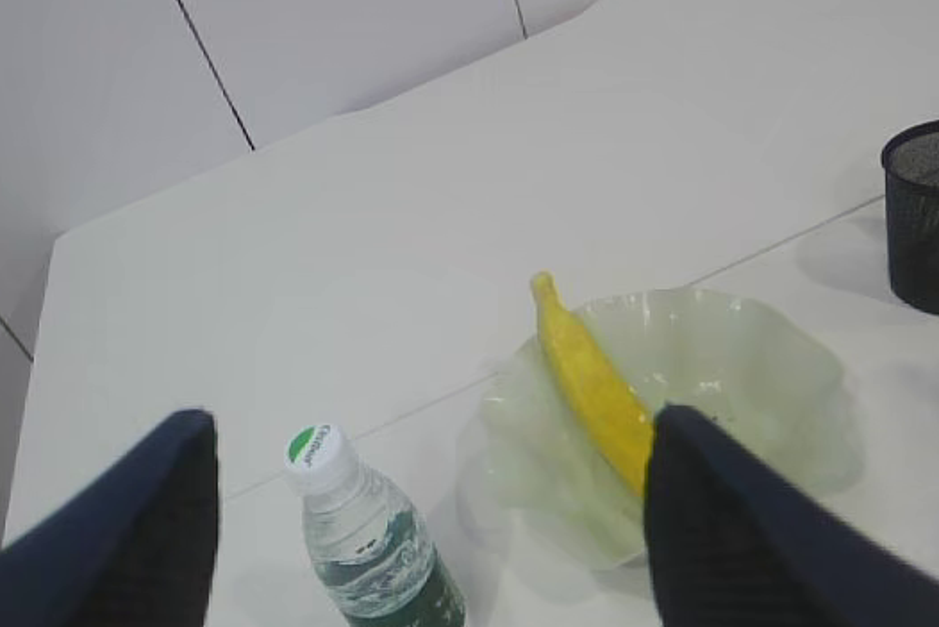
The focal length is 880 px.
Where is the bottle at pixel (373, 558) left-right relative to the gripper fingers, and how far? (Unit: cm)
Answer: 2.3 cm left
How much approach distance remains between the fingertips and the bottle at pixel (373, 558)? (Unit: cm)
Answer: roughly 24.2 cm
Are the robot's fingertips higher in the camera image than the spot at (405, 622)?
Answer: yes
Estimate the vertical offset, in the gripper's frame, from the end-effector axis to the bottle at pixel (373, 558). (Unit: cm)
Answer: 22.4 cm down
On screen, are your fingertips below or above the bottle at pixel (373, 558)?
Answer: above
